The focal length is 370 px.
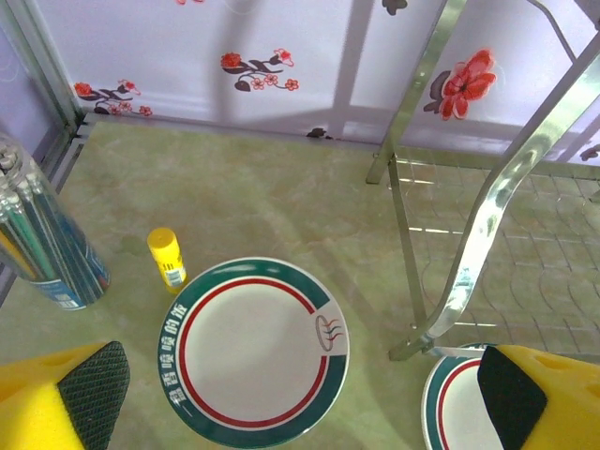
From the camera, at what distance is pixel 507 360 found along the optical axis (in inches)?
3.25

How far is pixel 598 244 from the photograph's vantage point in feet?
1.811

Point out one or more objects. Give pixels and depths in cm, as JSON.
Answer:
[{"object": "green-rimmed plate", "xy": [253, 361], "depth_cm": 39.5}]

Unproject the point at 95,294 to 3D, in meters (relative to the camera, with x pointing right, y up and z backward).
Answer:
(-0.228, -0.078, -0.406)

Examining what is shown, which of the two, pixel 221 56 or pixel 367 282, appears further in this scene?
pixel 221 56

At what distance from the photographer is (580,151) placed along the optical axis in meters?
0.644

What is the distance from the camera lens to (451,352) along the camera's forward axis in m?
0.368

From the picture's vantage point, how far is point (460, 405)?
39.6 centimetres

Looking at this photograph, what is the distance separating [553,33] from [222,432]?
623 mm

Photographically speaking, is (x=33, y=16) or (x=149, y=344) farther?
(x=33, y=16)

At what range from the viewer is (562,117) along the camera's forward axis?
8.20 inches

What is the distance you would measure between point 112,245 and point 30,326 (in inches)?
4.70

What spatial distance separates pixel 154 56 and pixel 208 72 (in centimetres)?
7.7

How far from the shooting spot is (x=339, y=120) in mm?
602

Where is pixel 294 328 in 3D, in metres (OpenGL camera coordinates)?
(-0.006, -0.118, -0.419)

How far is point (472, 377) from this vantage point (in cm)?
41.2

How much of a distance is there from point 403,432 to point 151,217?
15.46 inches

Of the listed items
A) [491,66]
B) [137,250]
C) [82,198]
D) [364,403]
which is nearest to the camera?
[364,403]
